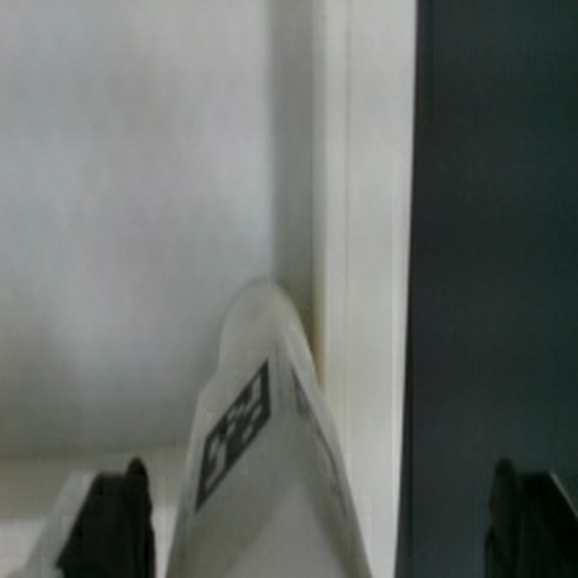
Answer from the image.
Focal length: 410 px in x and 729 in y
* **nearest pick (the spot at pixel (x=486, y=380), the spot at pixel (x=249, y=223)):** the spot at pixel (x=249, y=223)
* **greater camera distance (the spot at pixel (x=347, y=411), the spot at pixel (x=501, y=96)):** the spot at pixel (x=501, y=96)
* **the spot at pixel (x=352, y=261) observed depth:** 13 centimetres
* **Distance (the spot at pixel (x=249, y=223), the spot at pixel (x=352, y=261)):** 4 centimetres
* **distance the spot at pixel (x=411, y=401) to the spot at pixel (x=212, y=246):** 9 centimetres
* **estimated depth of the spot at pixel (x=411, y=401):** 17 centimetres
